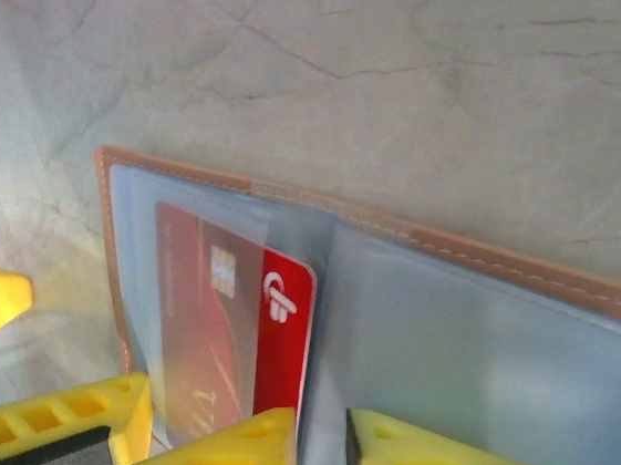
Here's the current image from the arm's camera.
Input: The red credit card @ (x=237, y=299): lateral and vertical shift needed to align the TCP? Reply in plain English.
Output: The end effector points straight at the red credit card @ (x=237, y=299) after shifting 19 mm to the left and 22 mm up.
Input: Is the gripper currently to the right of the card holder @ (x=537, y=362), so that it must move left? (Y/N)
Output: N
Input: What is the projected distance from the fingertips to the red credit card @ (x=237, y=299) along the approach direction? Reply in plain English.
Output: For the fingertips to be even with the red credit card @ (x=237, y=299), the arm must advance 18 mm.
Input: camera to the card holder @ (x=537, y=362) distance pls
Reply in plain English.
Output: The card holder @ (x=537, y=362) lies at roughly 68 mm from the camera.
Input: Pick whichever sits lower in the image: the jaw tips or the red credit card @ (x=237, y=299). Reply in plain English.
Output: In the image, the jaw tips appear lower than the red credit card @ (x=237, y=299).
